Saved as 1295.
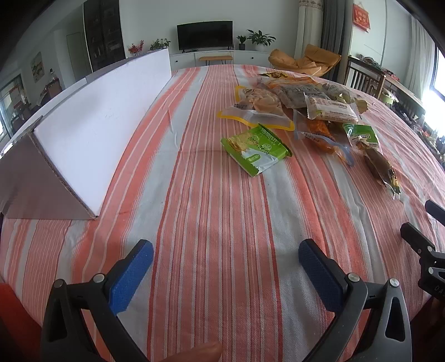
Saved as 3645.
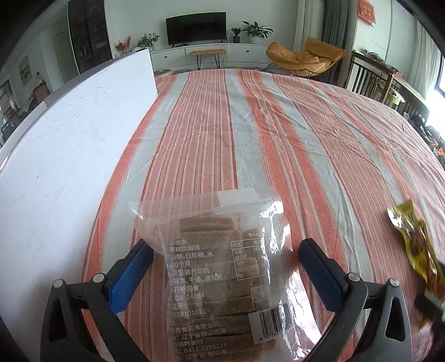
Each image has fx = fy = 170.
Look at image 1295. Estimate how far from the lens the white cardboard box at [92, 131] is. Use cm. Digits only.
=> 11.8
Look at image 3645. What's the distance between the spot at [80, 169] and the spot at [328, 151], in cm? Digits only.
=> 24.2
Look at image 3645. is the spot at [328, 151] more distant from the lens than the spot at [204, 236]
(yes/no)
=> yes
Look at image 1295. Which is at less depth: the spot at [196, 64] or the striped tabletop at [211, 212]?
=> striped tabletop at [211, 212]
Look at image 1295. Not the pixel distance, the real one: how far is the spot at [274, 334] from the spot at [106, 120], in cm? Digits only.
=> 24.2
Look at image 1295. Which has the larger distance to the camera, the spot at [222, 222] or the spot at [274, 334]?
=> spot at [222, 222]
